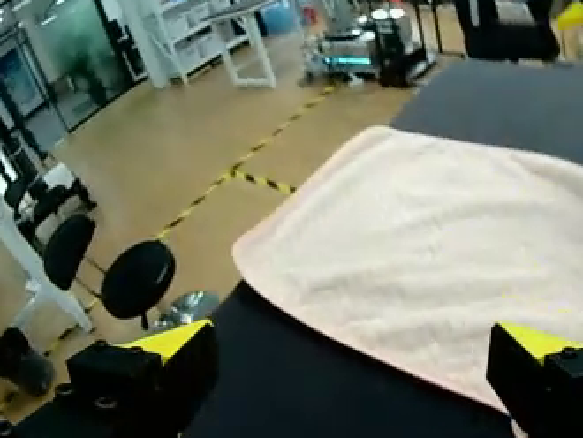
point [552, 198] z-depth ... 34.8 cm
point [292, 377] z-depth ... 32.6 cm
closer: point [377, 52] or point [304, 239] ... point [304, 239]
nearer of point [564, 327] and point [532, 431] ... point [532, 431]
